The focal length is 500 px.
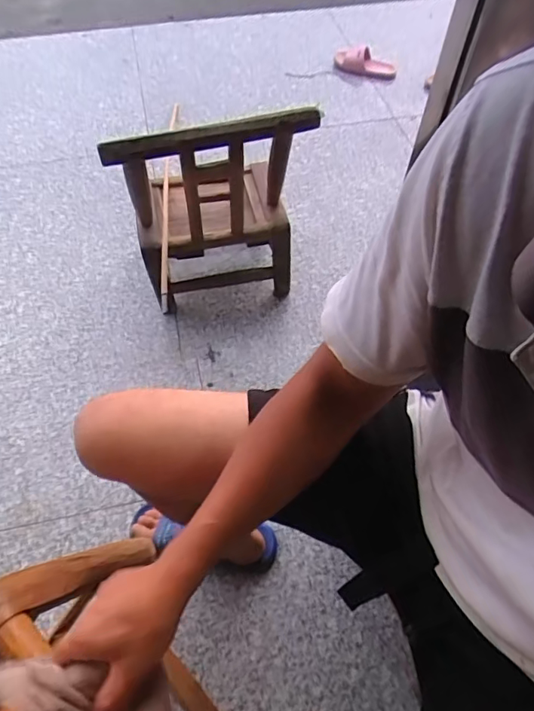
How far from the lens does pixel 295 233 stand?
1.26 meters

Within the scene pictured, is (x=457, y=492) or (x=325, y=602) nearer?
(x=457, y=492)

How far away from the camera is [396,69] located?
1.64m

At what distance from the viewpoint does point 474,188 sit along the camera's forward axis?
253 mm

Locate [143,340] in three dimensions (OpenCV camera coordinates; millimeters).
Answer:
(-277, -35, 1120)

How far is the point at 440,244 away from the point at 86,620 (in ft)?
1.30

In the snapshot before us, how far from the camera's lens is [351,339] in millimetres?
380

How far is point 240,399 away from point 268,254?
0.75 m

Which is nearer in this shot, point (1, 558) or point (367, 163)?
point (1, 558)

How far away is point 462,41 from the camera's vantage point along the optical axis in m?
0.56

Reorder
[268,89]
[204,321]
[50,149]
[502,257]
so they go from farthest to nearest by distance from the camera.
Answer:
[268,89] > [50,149] > [204,321] > [502,257]

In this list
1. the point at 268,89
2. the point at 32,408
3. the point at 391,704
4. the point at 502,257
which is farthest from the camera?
the point at 268,89

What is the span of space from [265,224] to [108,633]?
31.50 inches

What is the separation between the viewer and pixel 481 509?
378mm

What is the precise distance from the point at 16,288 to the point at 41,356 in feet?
0.69

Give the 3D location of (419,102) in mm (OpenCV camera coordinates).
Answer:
(470, -779, 1536)

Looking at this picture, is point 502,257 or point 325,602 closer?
point 502,257

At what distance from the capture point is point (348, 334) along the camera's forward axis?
381 millimetres

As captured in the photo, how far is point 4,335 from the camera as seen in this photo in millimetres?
1112

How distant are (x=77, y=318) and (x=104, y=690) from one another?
0.88 m

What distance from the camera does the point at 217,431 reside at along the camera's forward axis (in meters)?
0.51

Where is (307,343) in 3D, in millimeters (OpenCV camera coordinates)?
(89, -27, 1095)

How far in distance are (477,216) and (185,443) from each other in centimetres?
35.7
